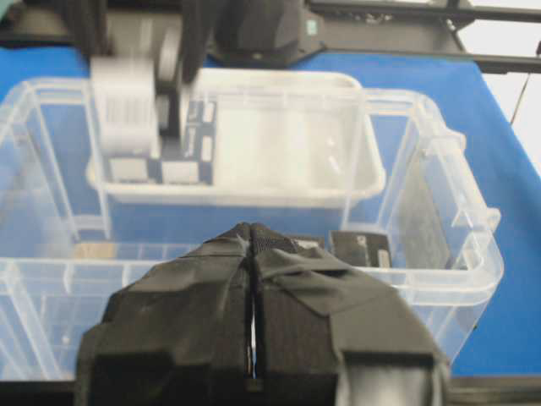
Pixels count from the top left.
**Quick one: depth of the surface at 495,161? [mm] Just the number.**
654

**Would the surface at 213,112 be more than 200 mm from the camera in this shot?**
yes

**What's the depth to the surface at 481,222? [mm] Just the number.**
336

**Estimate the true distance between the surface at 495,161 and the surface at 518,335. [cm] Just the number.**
26

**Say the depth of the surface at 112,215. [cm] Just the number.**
51

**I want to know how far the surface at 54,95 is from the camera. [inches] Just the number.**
17

